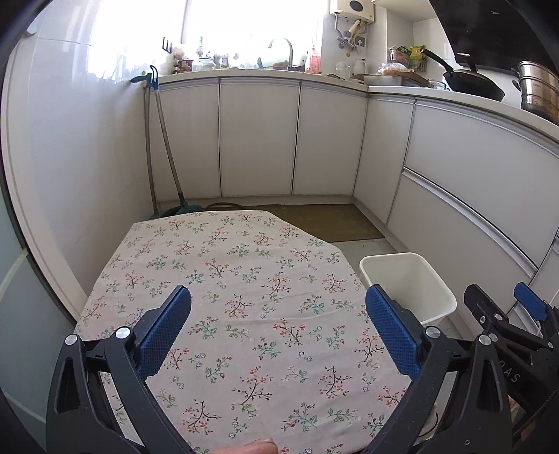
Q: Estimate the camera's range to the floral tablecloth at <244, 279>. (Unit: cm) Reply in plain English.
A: About 44 cm.
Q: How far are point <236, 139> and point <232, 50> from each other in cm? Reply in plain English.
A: That's roughly 93 cm.
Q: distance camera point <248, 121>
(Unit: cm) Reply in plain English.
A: The camera is 100 cm from point <248, 121>.
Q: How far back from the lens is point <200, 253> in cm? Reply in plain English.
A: The camera is 49 cm from point <200, 253>.
